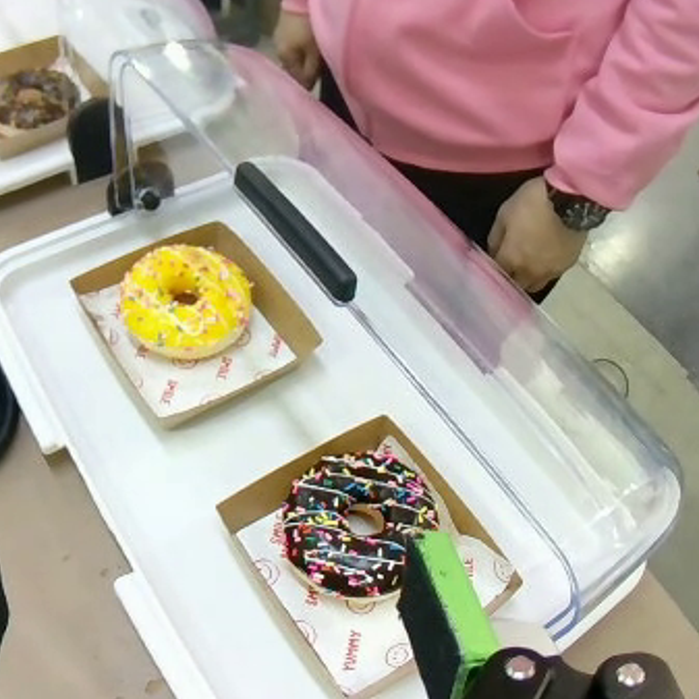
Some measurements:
Would a gripper nudging the yellow donut straight to the image's vertical midline push it right or left?
(a) right
(b) left
Answer: a
If I push the yellow donut from its right side, will it move toward the centre or away from the centre of the photo?
(a) away from the centre
(b) toward the centre
Answer: a
